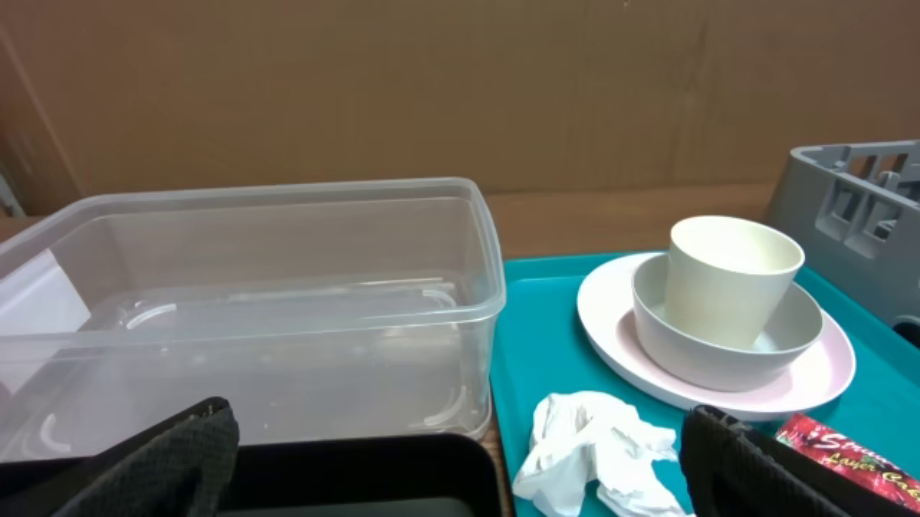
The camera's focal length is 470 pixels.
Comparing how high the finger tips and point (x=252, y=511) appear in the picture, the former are higher.
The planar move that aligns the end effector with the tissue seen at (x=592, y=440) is 2.6 inches to the right and 4.3 inches down.
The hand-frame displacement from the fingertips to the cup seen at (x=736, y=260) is 7.0 inches to the right, 2.4 inches down and 7.8 inches forward.
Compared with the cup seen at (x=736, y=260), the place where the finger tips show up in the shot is lower.
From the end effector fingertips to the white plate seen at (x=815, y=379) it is 12.4 inches.
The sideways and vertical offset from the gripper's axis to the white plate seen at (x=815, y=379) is 9.1 inches to the right and 5.2 inches down.
